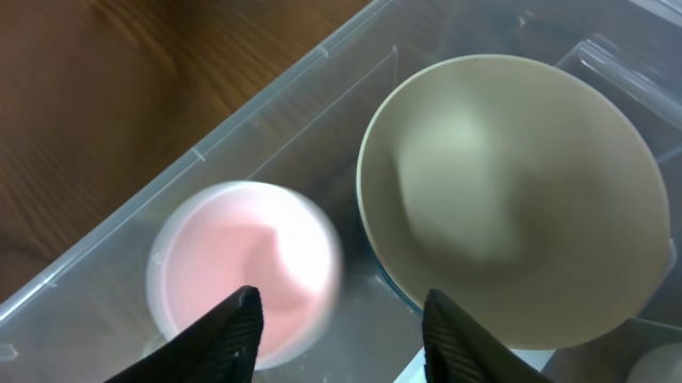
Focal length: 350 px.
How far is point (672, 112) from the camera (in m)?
0.310
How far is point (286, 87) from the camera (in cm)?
32.0
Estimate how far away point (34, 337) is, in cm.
26.0
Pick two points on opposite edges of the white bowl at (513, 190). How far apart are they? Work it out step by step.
Real span: about 17.0 cm
Edge pixels: (366, 132), (665, 266)
Apparent span = sqrt((665 - 366)^2 + (266 - 132)^2) = 328 px
